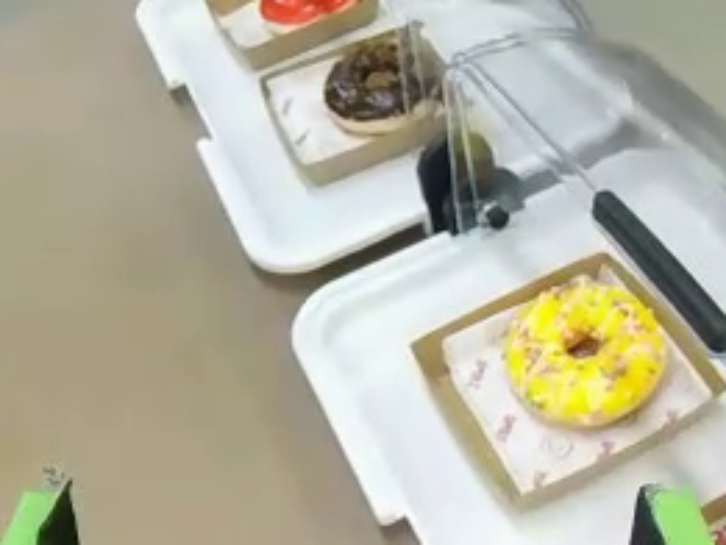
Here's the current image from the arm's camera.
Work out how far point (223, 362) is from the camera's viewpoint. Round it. Depth: 68 centimetres.
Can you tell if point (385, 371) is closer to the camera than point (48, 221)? Yes.
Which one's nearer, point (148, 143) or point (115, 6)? Point (148, 143) is closer.
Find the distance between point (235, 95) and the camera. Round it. It's roughly 87 centimetres from the lens.
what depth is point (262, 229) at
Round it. 73 centimetres.
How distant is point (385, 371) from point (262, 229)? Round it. Best guess: 16 centimetres.
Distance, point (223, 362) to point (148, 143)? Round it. Estimated: 27 centimetres.
